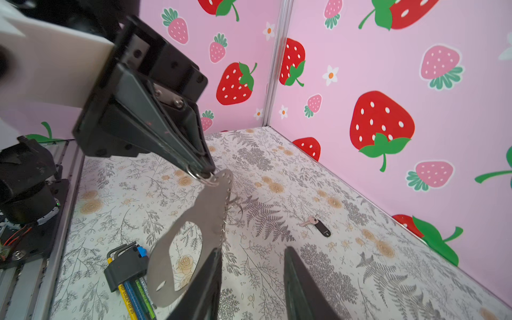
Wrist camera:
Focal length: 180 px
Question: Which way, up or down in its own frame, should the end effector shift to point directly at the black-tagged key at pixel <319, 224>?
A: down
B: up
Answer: A

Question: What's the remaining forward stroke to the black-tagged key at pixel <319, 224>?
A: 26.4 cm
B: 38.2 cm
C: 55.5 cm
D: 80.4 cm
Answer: A

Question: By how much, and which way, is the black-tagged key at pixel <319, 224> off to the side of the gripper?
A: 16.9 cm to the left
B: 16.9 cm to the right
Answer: B

